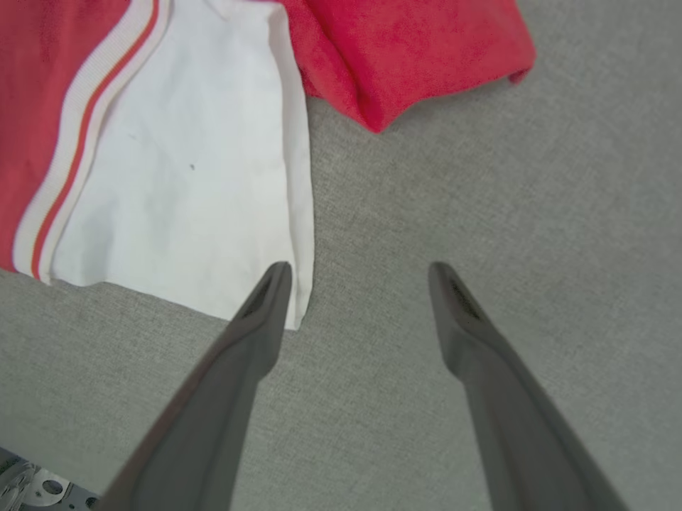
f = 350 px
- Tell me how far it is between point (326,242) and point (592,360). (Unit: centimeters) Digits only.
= 17.2
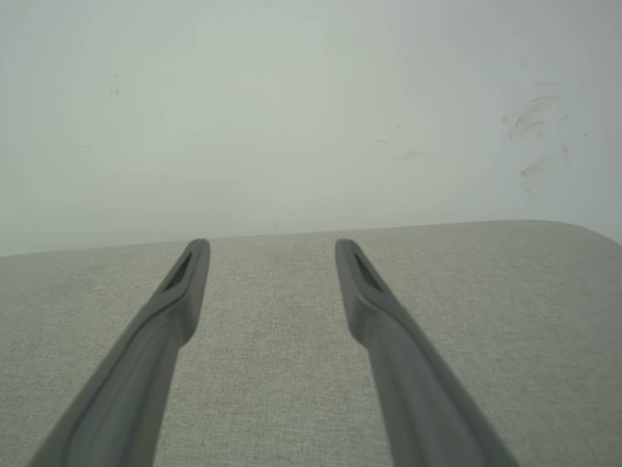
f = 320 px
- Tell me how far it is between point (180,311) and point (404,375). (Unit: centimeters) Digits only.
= 5.4
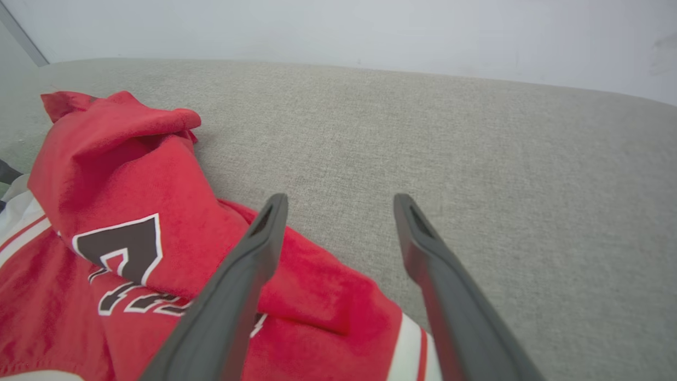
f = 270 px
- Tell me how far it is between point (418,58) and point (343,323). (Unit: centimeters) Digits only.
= 49.2
